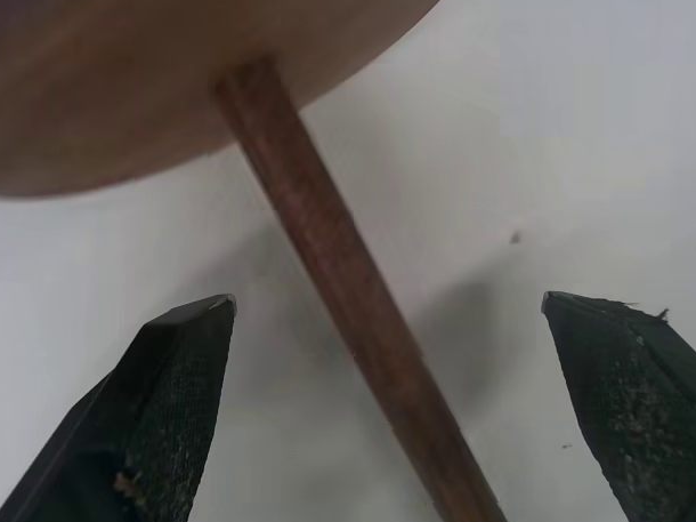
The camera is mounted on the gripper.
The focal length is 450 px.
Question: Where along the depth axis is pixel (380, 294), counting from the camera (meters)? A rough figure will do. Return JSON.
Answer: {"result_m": 0.08}

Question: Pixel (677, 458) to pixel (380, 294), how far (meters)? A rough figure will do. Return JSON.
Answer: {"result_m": 0.05}

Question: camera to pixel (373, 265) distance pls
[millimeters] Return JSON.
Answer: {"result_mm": 84}

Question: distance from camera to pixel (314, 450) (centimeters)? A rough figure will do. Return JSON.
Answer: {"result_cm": 11}

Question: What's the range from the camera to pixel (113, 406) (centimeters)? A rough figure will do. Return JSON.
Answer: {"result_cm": 6}

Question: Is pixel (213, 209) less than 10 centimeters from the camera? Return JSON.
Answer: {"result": false}

